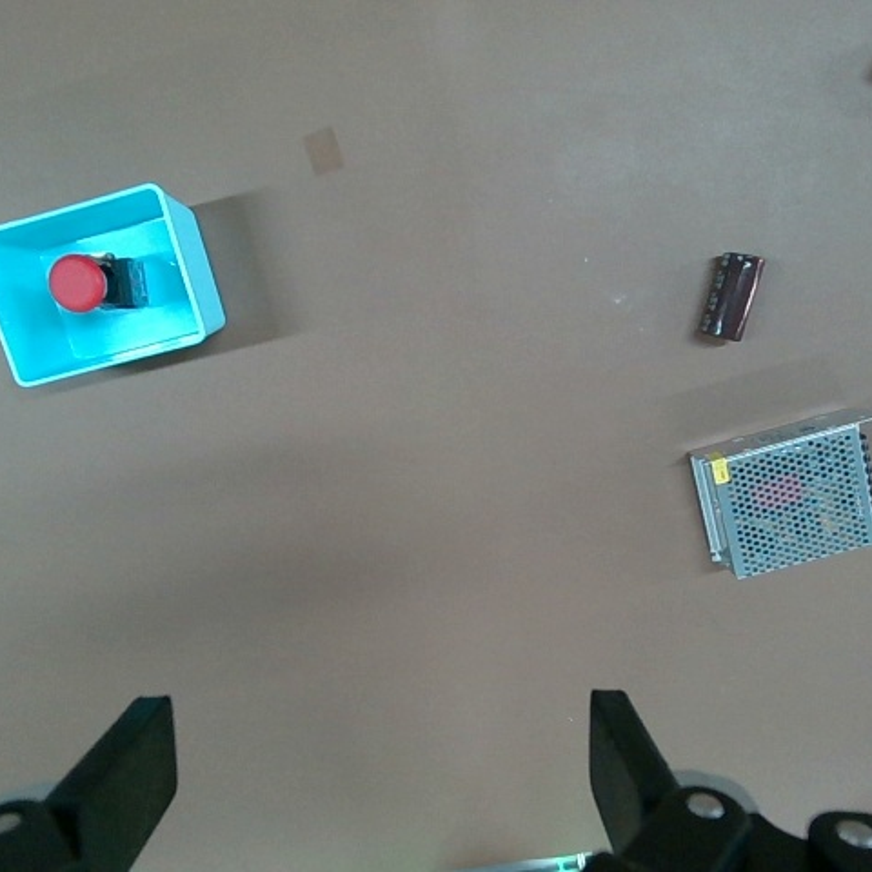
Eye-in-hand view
Figure out whether the red button lies left or right of the hand. left
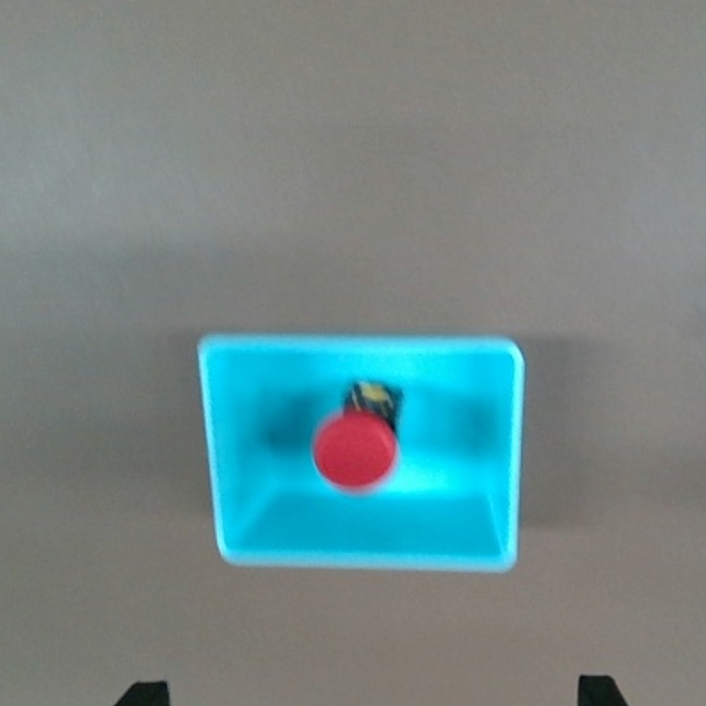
Figure out whether the red button lies left or right of the hand. left
